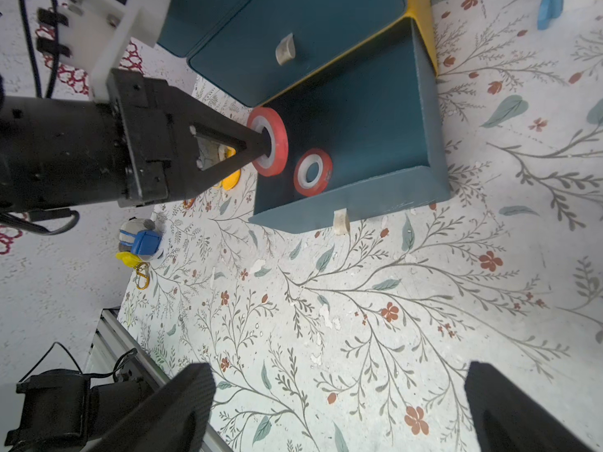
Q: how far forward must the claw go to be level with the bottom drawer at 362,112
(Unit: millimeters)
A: The approach-axis offset between the TCP and the bottom drawer at 362,112 is 270mm.
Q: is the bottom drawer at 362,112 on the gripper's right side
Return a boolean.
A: True
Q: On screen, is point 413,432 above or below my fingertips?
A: Point 413,432 appears below the fingertips in the picture.
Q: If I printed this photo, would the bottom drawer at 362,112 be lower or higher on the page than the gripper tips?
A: In the photo, the bottom drawer at 362,112 appears higher than the gripper tips.
